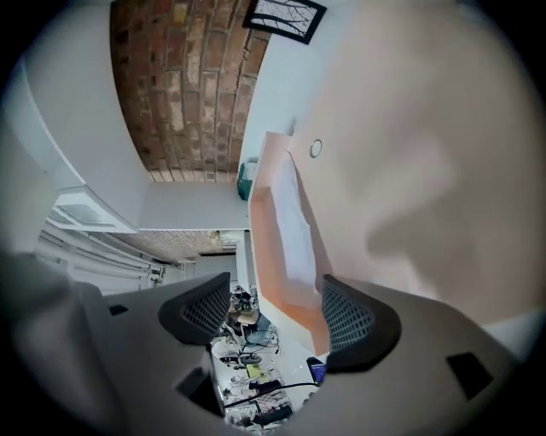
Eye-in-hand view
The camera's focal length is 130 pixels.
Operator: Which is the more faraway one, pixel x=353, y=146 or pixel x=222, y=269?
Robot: pixel x=222, y=269
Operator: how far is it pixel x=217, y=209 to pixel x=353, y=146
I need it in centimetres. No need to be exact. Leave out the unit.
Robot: 53
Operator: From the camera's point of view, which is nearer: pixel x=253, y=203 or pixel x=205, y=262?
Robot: pixel x=253, y=203
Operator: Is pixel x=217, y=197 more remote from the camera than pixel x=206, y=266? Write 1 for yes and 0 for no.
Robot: 0
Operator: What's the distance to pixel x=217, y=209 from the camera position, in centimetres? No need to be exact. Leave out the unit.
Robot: 52
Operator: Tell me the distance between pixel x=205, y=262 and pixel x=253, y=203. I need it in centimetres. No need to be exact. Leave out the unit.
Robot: 245
